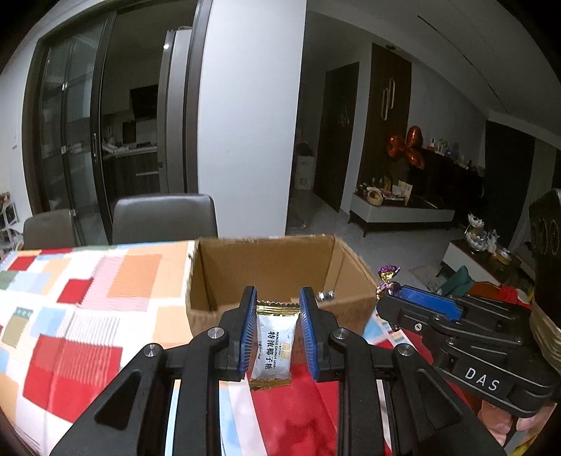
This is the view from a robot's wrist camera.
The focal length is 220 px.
- What's the distance from my viewpoint to the surface at x=112, y=207?
1. 7.85 m
2. 2.49 m
3. 5.36 m
4. 3.65 m
- 2. 2.49 m
- i need the depth for the surface at x=92, y=255
1. 0.10 m
2. 0.21 m
3. 0.04 m
4. 0.46 m
- 4. 0.46 m
- Next, the distance between the surface at x=92, y=255 and the surface at x=402, y=257.
1. 9.38 m
2. 4.72 m
3. 2.38 m
- 3. 2.38 m
- Is the gap between the camera and the surface at x=320, y=216 smaller than 1.1 m?
1. No
2. Yes
- 1. No
- What depth would a depth sensor at the camera report for the surface at x=427, y=122?
1. 2.11 m
2. 4.40 m
3. 9.14 m
- 1. 2.11 m
- distance from camera to the surface at x=279, y=285?
1. 0.17 m
2. 0.38 m
- 2. 0.38 m
